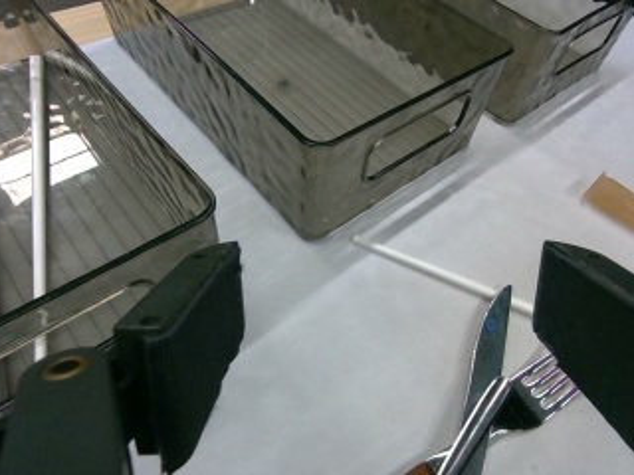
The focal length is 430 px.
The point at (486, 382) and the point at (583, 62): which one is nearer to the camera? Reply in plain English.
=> The point at (486, 382), by the look of it.
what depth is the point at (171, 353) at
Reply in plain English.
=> Around 6.5 cm.
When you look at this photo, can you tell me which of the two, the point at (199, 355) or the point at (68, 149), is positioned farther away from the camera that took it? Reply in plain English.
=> The point at (68, 149).
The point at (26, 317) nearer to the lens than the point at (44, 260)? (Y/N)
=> Y
